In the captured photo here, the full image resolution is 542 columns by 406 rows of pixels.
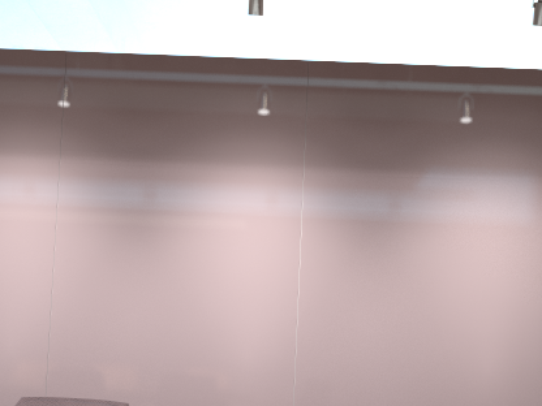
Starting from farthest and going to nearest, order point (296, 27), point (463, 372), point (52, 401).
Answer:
point (296, 27), point (463, 372), point (52, 401)

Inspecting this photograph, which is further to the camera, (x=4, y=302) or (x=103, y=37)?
(x=103, y=37)

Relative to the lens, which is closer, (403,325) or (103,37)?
(403,325)

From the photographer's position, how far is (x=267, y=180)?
24.1 ft

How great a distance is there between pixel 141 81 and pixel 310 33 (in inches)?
47.6

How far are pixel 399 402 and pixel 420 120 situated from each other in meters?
1.79

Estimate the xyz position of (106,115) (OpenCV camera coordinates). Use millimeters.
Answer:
(-1055, -560, 7404)

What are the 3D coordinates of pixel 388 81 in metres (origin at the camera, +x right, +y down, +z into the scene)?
(0.75, -0.77, 7.41)

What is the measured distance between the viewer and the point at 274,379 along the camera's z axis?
7174 mm

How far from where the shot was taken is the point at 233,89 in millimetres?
7418

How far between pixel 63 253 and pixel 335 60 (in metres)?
2.21

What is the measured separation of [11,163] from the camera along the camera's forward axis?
737cm

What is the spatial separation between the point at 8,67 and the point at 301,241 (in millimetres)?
2195

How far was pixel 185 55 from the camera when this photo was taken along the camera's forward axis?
779cm

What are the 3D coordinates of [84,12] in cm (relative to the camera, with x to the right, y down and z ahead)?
(-126, -128, 784)

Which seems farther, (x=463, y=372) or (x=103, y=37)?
(x=103, y=37)

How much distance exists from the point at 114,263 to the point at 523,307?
8.46 ft

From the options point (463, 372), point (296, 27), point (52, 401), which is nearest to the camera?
point (52, 401)

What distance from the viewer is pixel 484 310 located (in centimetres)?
721

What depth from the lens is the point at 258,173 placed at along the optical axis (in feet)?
24.1

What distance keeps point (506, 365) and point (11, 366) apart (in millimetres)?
3098

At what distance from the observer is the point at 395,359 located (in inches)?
283

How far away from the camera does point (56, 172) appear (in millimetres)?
7360
